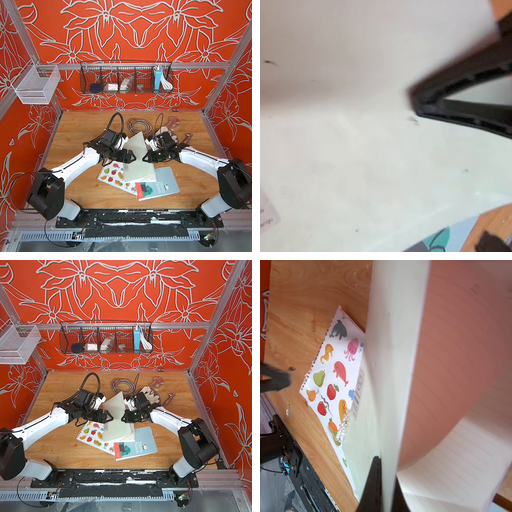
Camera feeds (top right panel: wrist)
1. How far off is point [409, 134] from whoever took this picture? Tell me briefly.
It's roughly 16.1 centimetres from the lens.
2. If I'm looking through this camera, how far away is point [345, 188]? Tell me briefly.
That's 16.9 centimetres.
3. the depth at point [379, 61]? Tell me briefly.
14.0 centimetres or so.
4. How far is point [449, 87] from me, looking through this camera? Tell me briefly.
Roughly 14.6 centimetres from the viewpoint.
